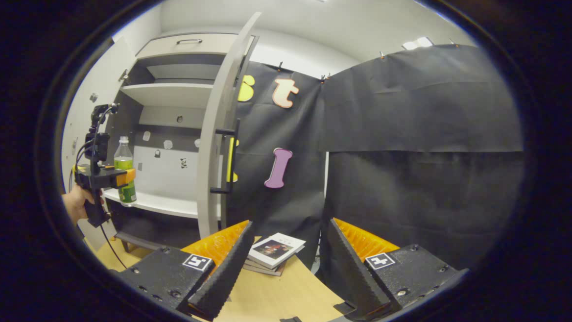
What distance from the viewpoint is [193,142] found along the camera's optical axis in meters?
0.599

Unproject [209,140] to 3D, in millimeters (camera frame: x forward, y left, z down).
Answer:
(184, 99, -29)

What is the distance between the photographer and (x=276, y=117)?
1.084 metres

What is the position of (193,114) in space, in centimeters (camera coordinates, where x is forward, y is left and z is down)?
(58.8, 41.7, -23.4)

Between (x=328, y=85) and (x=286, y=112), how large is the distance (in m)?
0.465

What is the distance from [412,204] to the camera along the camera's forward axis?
20.74 inches

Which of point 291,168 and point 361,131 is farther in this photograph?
point 291,168

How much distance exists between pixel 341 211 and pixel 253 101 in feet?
3.372

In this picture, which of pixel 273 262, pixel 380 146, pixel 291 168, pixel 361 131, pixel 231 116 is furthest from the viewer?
pixel 291 168

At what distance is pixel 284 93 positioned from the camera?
3.583 feet

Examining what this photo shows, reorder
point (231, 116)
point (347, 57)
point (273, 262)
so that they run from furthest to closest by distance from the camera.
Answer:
point (347, 57) → point (273, 262) → point (231, 116)

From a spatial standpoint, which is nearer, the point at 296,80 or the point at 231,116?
the point at 231,116

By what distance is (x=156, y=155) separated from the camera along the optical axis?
0.531m

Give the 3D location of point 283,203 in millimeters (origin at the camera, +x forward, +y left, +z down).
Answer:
(1178, 22, 378)

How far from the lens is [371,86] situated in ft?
2.388

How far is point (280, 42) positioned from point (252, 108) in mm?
1024

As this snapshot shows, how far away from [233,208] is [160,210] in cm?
67.5

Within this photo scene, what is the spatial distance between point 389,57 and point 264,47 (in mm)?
1098

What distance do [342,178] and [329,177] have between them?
14.2cm

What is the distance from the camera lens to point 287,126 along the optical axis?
1.110 m

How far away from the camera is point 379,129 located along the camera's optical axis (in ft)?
2.298

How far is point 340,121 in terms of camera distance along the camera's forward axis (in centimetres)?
98.8

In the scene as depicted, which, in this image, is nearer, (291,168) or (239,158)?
(239,158)
